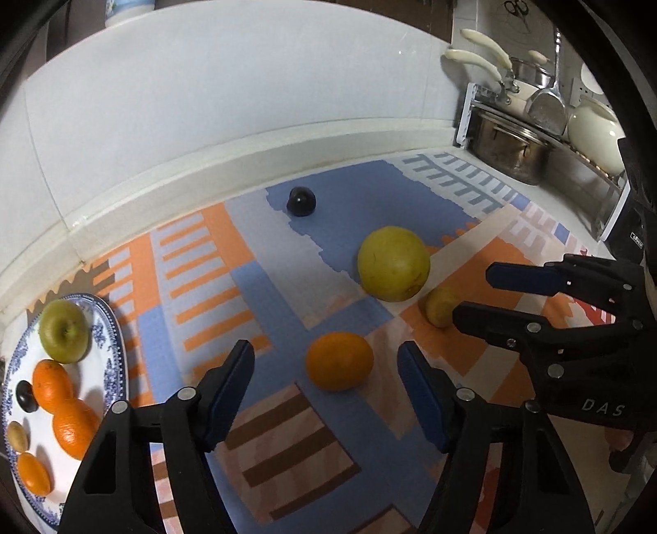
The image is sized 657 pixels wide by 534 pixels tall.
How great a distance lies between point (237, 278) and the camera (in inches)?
7.32

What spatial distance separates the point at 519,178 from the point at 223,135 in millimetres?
545

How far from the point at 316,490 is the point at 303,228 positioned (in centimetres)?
20.4

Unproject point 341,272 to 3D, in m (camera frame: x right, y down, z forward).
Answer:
(0.013, -0.005, 0.192)

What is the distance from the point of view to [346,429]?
0.116 m

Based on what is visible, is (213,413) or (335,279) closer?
(213,413)

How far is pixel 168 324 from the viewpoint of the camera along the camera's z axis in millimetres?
155

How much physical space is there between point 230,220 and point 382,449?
0.231 m

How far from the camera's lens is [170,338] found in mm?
147

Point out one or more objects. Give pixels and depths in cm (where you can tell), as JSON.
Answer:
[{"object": "steel pot", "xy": [509, 150], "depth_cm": 35.6}, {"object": "large yellow fruit", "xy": [393, 263], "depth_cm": 14.7}, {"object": "cream kettle", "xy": [593, 138]}, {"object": "green apple", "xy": [64, 331]}, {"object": "small yellow fruit", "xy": [440, 306], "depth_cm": 14.8}, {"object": "dark plum", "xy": [301, 200], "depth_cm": 22.8}]

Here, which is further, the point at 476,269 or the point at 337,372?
the point at 476,269

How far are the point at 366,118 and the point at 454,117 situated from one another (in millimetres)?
283

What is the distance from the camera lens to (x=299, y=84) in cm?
24.4

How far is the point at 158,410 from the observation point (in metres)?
0.064

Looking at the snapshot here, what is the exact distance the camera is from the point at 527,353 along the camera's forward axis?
0.078 m

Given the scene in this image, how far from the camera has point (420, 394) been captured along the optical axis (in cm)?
8.1

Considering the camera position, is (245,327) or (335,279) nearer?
(245,327)

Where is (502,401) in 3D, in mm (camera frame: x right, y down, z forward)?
(114, 79, 119)
